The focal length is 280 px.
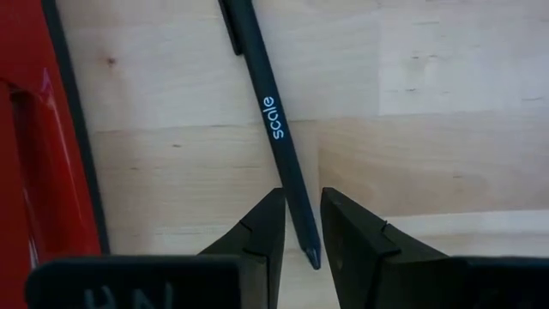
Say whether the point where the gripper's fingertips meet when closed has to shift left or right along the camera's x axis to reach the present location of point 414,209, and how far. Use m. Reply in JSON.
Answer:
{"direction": "right", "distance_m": 0.055}

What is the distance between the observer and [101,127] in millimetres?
133

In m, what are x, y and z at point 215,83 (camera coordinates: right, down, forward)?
(-0.028, -0.034, 0.128)

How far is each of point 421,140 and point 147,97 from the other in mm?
129

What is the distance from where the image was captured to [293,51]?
0.125 meters

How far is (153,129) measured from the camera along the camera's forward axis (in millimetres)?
132

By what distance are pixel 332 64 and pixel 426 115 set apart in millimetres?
49

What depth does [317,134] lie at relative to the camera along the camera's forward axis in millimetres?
129

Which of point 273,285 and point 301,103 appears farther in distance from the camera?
point 301,103

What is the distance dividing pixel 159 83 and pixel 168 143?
0.028 metres

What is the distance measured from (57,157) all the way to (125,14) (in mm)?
71

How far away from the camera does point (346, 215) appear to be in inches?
3.13

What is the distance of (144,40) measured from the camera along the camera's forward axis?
128 millimetres

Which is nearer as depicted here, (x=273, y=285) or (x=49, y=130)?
(x=273, y=285)

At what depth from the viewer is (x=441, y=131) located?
12.6 cm

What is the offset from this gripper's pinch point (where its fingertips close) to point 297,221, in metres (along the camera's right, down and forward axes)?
(-0.001, 0.011, 0.019)

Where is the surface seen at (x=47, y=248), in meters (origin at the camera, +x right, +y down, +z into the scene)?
(-0.093, 0.037, 0.112)

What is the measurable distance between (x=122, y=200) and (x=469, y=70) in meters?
0.174

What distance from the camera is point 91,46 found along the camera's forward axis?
12.9cm

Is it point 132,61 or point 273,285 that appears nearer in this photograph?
point 273,285

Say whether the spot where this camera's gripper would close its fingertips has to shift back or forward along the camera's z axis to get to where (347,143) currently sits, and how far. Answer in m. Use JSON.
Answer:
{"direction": "forward", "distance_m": 0.019}

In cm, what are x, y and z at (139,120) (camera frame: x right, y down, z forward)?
(-6.5, -1.7, 13.1)

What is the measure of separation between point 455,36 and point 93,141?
6.89 inches

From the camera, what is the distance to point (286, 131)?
0.124 metres

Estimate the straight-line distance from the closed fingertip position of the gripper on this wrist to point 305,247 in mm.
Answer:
31
